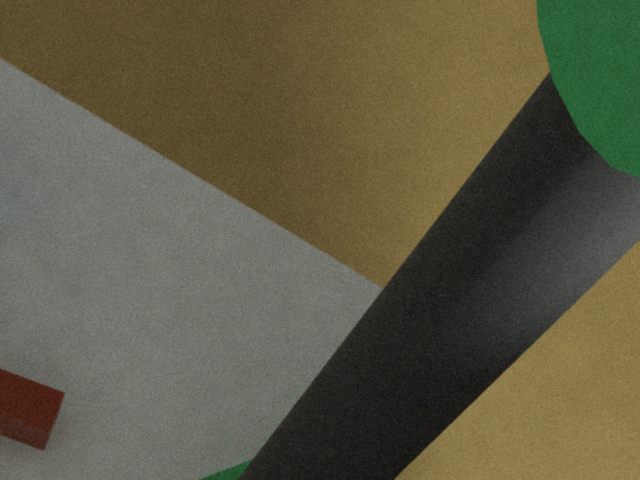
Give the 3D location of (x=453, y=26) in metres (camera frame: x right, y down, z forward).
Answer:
(0.146, -0.234, 2.395)

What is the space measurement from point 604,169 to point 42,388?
2.126 feet

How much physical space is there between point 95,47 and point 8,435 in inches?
44.80

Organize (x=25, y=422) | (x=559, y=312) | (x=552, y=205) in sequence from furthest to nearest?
(x=25, y=422)
(x=559, y=312)
(x=552, y=205)

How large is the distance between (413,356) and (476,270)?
8.0 centimetres

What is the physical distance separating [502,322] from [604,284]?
63.99 inches

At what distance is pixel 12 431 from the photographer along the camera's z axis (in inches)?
47.04

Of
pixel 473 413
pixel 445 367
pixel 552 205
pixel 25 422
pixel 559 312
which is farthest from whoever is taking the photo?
pixel 473 413

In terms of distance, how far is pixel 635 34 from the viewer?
0.52 meters

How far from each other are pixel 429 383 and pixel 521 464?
57.51 inches

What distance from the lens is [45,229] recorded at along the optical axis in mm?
1261

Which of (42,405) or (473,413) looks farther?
(473,413)

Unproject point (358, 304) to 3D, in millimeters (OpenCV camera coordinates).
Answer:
(23, 38, 1281)

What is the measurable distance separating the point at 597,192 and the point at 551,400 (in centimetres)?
165.5

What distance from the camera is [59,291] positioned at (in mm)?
1247

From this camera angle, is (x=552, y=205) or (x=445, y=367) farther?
(x=445, y=367)

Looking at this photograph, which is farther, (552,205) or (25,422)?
(25,422)

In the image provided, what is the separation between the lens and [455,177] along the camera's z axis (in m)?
2.32

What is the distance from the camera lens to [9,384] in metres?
1.18

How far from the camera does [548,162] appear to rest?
607mm

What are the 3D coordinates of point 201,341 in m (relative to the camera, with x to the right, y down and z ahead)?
(-0.068, 0.058, 1.252)

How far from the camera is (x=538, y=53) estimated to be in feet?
7.88

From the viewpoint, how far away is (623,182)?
588mm
